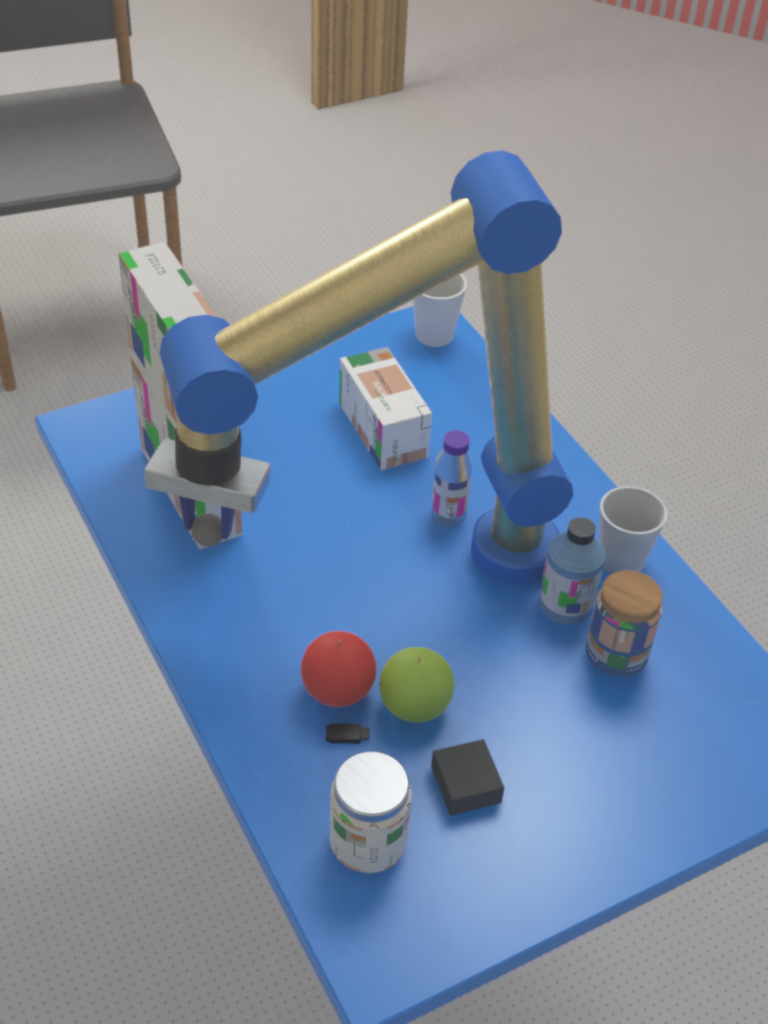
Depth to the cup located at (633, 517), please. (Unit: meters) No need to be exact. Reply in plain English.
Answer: It's roughly 1.6 metres from the lens.
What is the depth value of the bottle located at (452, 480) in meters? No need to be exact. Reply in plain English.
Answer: Estimated at 1.6 metres.
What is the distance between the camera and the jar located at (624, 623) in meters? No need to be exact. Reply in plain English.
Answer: It's 1.4 metres away.
